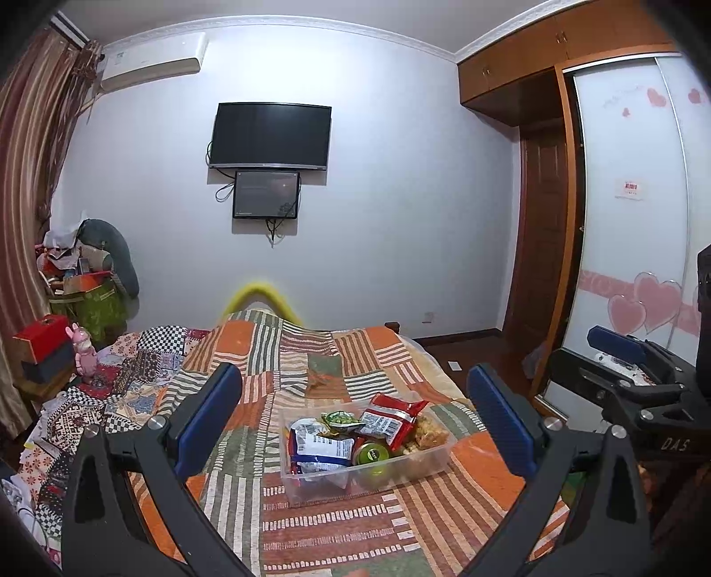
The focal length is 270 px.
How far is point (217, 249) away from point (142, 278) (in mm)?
581

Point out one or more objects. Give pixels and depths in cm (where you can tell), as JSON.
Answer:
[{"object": "TV", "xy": [271, 136], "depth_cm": 138.1}, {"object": "patchwork bedspread", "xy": [338, 533]}, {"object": "green round tin", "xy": [372, 454], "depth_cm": 32.1}, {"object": "pink toy", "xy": [85, 351]}, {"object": "wardrobe", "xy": [631, 222]}, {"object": "blue-and-white packet", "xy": [322, 446], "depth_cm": 32.6}]

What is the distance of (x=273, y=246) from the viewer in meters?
1.624

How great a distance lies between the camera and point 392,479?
1.047ft

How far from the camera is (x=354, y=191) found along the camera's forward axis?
168.7 cm

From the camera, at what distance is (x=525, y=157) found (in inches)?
74.01

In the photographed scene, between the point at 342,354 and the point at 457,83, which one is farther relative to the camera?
the point at 457,83

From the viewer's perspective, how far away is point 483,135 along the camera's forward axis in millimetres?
1862

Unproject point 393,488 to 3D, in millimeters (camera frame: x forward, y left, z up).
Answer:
(320, -55, -298)

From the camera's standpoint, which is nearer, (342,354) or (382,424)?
(382,424)

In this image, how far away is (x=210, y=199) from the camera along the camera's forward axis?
1429 millimetres

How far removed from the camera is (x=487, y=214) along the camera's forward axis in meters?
2.037

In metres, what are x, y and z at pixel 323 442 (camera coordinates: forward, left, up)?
(0.332, 0.046, -0.215)

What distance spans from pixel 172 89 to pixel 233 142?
27.68 inches

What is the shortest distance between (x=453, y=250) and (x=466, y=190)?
49.7 centimetres

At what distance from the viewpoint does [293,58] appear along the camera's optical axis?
1321mm

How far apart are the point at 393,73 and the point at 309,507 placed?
7.458 ft

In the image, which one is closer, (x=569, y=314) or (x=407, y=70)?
(x=569, y=314)
